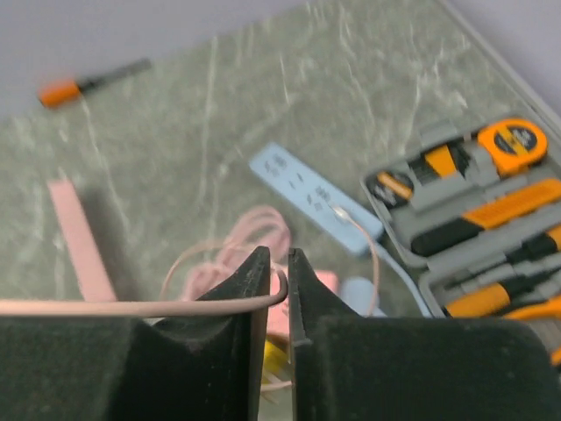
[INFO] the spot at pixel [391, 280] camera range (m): 0.375
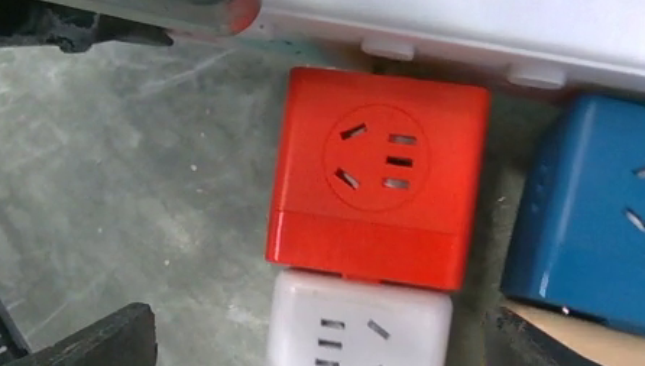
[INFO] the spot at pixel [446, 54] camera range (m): 0.178
